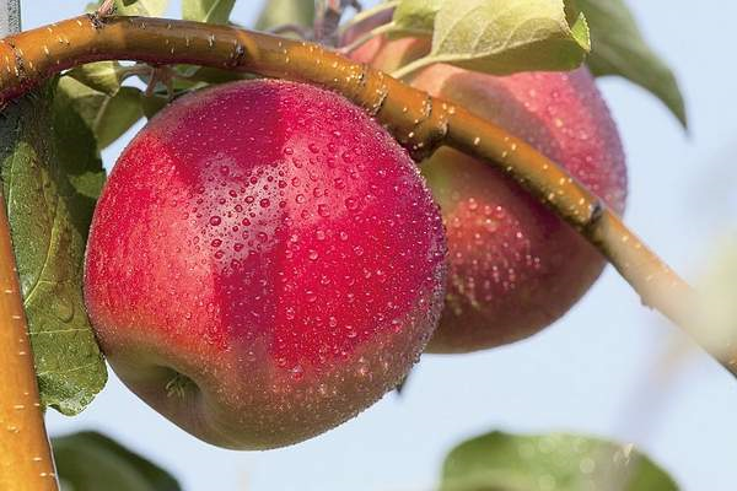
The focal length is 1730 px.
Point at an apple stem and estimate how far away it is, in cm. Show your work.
Pixel: (366, 38)
Edge pixels: (340, 52), (393, 22)
Size in the image = sqrt((393 - 340)^2 + (52 - 22)^2) = 61 px
True size ≈ 1.6 cm
Distance = focal length * true size / size in the image = 1730 * 1.6 / 61 = 45.4 cm
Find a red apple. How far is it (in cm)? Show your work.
Pixel: (262, 262)
Edge pixels: (199, 435), (328, 92)
Size in the image = sqrt((328 - 199)^2 + (435 - 92)^2) = 366 px
True size ≈ 7.5 cm
Distance = focal length * true size / size in the image = 1730 * 7.5 / 366 = 35.5 cm
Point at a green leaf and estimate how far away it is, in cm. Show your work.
Pixel: (103, 109)
Edge pixels: (59, 88), (134, 123)
Size in the image = sqrt((134 - 59)^2 + (123 - 88)^2) = 83 px
True size ≈ 2.0 cm
Distance = focal length * true size / size in the image = 1730 * 2.0 / 83 = 41.7 cm
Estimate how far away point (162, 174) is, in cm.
35.7
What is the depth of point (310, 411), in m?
0.36
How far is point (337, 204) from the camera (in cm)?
35.4
